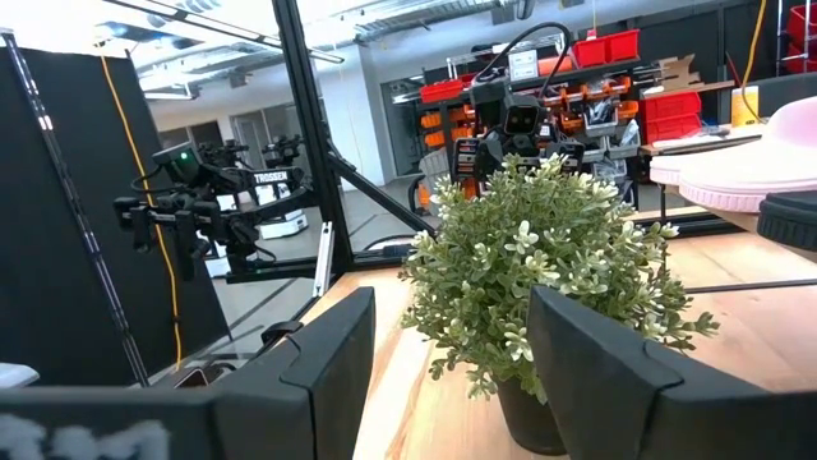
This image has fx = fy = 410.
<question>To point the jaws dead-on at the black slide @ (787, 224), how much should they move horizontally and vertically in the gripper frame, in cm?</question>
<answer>right by 21.3, then down by 2.5</answer>
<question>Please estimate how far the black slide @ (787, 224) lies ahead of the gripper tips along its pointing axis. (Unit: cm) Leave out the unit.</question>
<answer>13.3</answer>
